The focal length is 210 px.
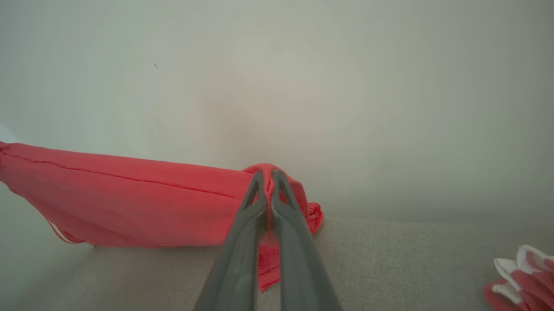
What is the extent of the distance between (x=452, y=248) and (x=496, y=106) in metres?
0.184

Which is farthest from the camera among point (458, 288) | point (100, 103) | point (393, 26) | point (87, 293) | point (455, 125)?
point (100, 103)

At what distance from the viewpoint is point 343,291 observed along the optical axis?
0.217 metres

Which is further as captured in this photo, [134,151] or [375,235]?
[134,151]

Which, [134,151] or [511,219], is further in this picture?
[134,151]

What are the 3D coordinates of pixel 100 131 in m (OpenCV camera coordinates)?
(-0.488, -0.112, 0.579)

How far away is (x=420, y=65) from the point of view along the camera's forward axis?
25.5cm

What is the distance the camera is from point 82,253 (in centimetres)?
40.6

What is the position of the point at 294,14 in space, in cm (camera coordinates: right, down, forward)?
(2.5, -20.7, 27.4)

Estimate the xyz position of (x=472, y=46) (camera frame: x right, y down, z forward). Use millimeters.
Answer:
(224, -143, 227)

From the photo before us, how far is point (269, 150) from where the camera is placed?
1.327 feet

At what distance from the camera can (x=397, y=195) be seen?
35.9cm

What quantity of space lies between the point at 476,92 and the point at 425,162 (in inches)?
4.25

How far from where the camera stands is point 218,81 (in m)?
0.366

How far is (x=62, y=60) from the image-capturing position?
481 mm

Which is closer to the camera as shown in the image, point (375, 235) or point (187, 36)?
point (375, 235)

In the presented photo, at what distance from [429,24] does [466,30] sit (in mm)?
39

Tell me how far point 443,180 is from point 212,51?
1.370ft

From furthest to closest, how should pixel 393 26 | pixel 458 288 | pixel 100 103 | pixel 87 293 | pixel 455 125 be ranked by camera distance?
pixel 100 103, pixel 87 293, pixel 455 125, pixel 393 26, pixel 458 288

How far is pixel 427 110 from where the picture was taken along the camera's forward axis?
10.93 inches

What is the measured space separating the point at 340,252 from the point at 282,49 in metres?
0.290

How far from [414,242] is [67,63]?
780 mm

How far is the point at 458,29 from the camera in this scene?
22.4 cm
